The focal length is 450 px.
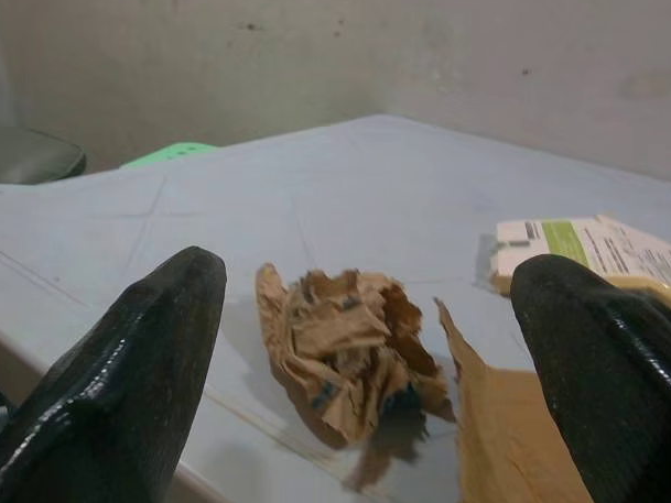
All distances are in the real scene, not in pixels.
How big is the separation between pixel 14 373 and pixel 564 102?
36.41 inches

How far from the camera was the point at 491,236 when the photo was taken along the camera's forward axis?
38.5 centimetres

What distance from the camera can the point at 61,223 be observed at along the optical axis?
29.2cm

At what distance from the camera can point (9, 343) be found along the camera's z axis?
0.659 feet

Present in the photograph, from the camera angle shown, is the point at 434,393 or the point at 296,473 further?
the point at 434,393

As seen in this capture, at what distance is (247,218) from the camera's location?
344 mm

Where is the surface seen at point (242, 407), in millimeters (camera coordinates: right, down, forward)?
(-38, 65, 186)

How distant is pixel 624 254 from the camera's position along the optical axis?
296 millimetres

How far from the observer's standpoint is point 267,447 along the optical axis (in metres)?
0.172

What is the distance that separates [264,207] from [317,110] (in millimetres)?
594

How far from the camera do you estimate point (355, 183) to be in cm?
45.7

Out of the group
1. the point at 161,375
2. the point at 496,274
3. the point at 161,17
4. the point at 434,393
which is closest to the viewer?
the point at 161,375

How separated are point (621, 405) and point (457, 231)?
0.324m

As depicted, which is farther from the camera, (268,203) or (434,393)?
(268,203)

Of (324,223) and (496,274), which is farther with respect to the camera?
(324,223)

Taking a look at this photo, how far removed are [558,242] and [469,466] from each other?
0.208 metres

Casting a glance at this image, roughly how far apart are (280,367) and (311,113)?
795 millimetres

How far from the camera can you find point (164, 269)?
8.4 centimetres

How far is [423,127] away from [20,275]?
713 millimetres

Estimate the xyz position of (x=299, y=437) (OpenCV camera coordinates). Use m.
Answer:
(-0.014, 0.073, 0.177)

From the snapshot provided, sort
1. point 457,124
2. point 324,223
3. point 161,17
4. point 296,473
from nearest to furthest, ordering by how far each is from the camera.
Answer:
1. point 296,473
2. point 324,223
3. point 457,124
4. point 161,17

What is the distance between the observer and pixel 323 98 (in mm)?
895

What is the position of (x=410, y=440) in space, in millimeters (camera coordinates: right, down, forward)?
(30, 77, 183)
